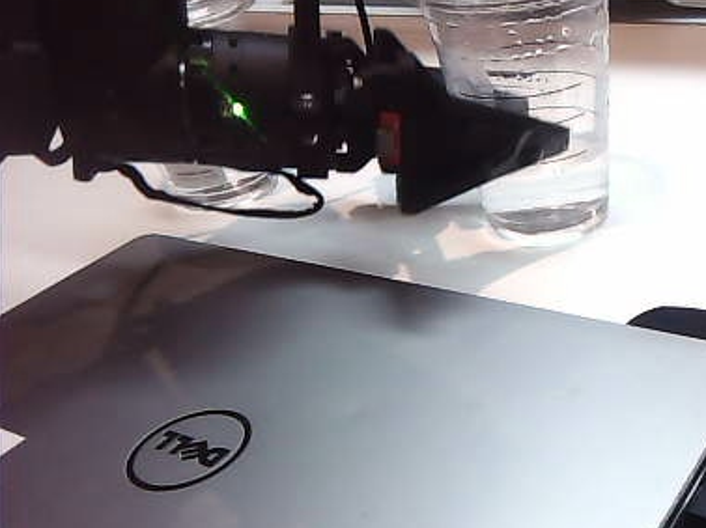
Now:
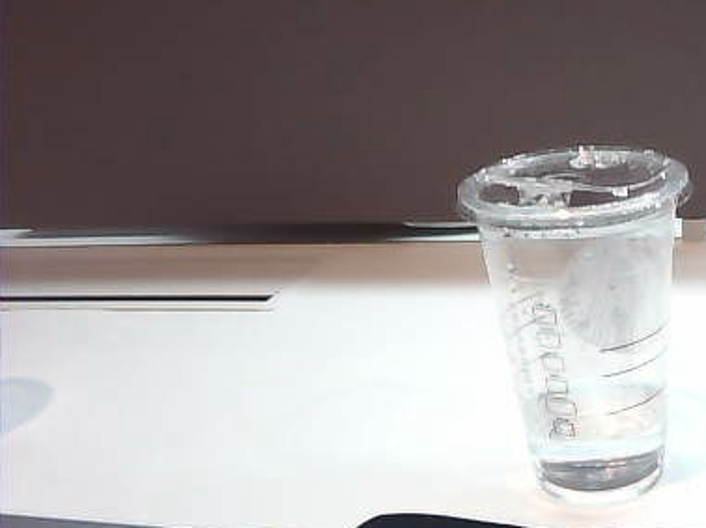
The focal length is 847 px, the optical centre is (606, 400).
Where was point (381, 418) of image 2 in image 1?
[654, 208]
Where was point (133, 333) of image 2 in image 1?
hidden
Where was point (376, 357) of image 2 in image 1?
[645, 143]
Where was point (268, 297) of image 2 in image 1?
[529, 75]
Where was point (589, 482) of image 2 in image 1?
out of view
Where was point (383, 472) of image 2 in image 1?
[658, 264]
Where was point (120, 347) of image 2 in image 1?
hidden
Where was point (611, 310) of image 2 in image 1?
out of view
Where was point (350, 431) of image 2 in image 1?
[621, 219]
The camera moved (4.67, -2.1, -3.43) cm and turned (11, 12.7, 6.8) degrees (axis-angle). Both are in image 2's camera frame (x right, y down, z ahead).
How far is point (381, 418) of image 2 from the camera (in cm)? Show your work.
In image 1: (654, 208)
Lens distortion: small
Corrected for the turn = (654, 208) rotated by (-11, -12.7, -6.8) degrees = (453, 379)
Disparity in x = 453 - 381 = 72 px
Pixels from centre = 453 - 606 = -153 px
Depth = (focal length · move right - pixels from centre · move ahead) / disparity = (847 · 4.67 - (-153) · (-3.43)) / 72 = (3955.49 - 524.79) / 72 = 3430.7 / 72 = 47.6 cm
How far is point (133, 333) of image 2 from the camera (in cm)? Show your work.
In image 1: hidden, so can't triangulate
Depth ≈ 61.9 cm
